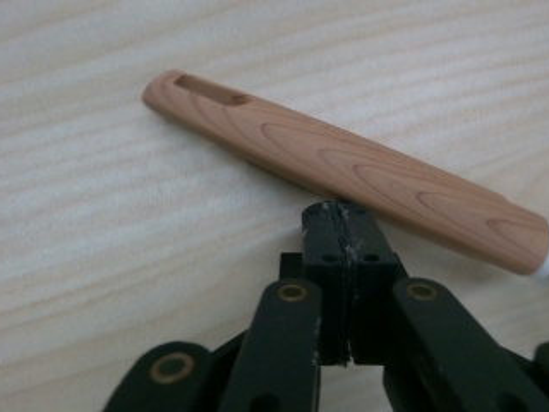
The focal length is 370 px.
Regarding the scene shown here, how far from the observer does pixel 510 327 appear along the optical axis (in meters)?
0.12

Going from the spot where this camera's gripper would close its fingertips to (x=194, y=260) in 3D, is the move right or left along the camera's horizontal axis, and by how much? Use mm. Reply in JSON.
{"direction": "left", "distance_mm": 43}

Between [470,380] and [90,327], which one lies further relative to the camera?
[90,327]

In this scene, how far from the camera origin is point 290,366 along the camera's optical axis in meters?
0.05

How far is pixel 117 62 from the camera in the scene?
0.12m

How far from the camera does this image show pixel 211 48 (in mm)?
125

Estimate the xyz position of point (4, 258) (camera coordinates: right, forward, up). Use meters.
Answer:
(-0.079, 0.116, -0.015)

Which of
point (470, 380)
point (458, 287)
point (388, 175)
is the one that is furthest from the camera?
point (458, 287)

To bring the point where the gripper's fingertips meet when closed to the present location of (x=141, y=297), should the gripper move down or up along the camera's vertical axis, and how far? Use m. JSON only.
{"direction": "down", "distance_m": 0.020}

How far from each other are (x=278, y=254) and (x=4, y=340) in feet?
0.27

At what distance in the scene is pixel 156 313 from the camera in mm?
116

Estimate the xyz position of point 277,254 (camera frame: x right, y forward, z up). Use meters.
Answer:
(0.001, 0.119, -0.016)

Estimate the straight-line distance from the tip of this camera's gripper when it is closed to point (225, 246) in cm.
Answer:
3.5

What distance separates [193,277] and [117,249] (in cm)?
2.4

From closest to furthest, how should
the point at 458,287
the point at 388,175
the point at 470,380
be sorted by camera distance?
the point at 470,380 → the point at 388,175 → the point at 458,287

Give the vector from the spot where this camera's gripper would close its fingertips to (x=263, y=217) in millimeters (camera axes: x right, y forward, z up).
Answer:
(-22, 8, 4)

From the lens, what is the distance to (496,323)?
4.75 inches

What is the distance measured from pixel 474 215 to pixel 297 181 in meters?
0.05

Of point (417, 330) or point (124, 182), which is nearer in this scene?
point (417, 330)

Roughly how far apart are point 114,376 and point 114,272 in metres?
0.03

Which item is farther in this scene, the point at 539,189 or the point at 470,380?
the point at 539,189

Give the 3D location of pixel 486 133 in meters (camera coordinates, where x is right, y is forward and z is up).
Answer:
(0.076, 0.127, 0.026)

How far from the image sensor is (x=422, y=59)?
0.421 feet

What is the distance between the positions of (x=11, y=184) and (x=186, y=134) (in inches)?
2.11

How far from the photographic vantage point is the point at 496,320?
0.12m

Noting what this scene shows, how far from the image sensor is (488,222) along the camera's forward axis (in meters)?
0.10

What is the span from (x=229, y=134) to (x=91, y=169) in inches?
1.76
